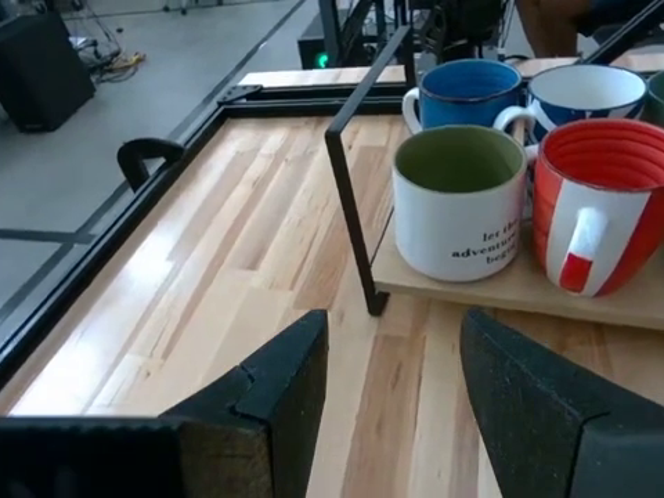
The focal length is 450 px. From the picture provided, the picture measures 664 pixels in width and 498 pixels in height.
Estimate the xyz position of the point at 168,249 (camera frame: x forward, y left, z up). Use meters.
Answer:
(0.519, 0.185, -0.001)

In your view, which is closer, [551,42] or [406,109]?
[406,109]

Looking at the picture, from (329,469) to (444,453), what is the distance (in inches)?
3.13

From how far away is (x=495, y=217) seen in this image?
29.9cm

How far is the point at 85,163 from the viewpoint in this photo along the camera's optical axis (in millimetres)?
2718

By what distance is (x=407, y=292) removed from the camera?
362mm

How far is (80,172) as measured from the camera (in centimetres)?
264.9

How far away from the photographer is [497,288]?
1.106 feet

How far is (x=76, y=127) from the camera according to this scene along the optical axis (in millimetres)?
3146

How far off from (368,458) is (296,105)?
55.7 centimetres

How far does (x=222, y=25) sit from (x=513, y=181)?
16.017ft

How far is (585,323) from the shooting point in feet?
1.153

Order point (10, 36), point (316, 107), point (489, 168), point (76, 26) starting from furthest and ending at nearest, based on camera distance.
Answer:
1. point (76, 26)
2. point (10, 36)
3. point (316, 107)
4. point (489, 168)

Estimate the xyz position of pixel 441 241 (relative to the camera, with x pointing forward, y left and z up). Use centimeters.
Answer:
(31.8, -7.9, 0.5)

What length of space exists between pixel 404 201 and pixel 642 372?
0.708 feet

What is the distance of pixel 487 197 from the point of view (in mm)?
287

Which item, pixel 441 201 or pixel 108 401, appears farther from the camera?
pixel 108 401
